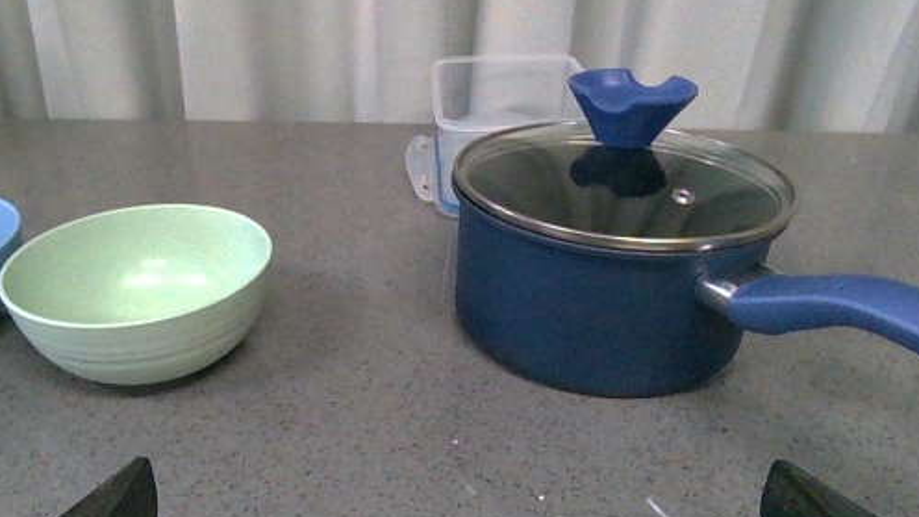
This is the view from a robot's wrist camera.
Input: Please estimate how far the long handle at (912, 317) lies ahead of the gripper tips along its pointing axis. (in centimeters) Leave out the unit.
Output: 14.1
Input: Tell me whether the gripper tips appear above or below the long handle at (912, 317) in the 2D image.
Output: below
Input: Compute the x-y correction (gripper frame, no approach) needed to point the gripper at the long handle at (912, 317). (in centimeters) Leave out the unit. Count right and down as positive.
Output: 17.2, 5.7
